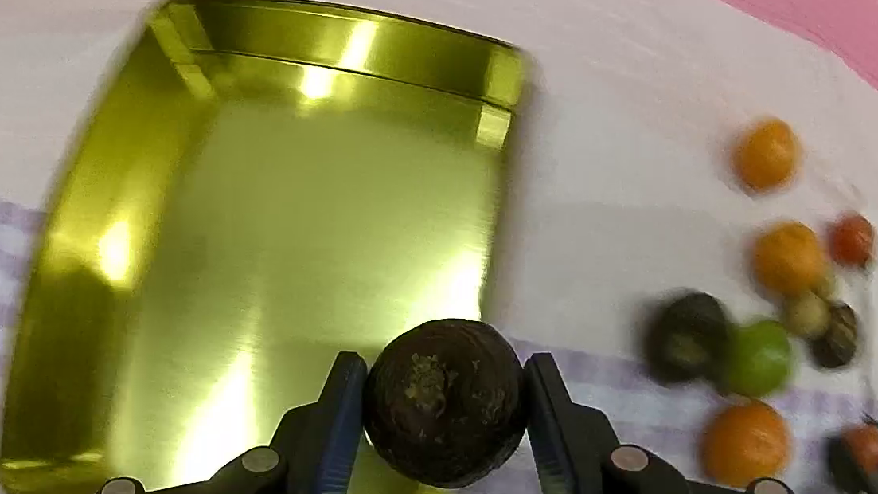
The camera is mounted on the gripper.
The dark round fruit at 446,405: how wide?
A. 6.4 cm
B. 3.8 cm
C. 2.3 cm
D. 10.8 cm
B
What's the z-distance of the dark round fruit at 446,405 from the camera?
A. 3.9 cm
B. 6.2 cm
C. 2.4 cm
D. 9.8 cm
D
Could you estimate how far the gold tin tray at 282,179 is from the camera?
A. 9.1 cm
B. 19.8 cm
B
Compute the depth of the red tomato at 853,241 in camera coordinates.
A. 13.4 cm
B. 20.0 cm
B
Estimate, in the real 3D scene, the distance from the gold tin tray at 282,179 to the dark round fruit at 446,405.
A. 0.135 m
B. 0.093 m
A
